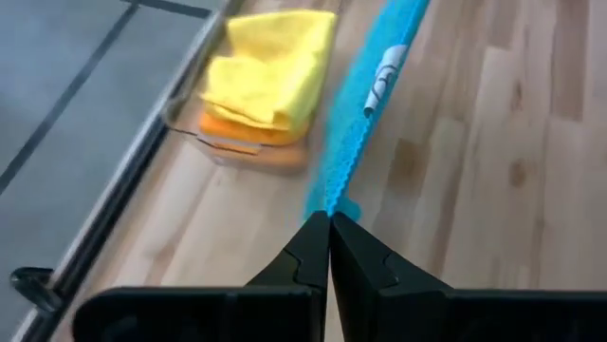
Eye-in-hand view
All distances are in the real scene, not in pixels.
- the point at x=69, y=201 distance from the point at x=216, y=24: 178.8 cm
- lens-to-point at x=216, y=24 distance: 51.1 cm
- the point at x=52, y=101 / the point at x=130, y=62 distance: 56.5 cm
- depth reading for the point at x=69, y=201: 175.7 cm
- distance camera to the point at x=588, y=64: 43.5 cm
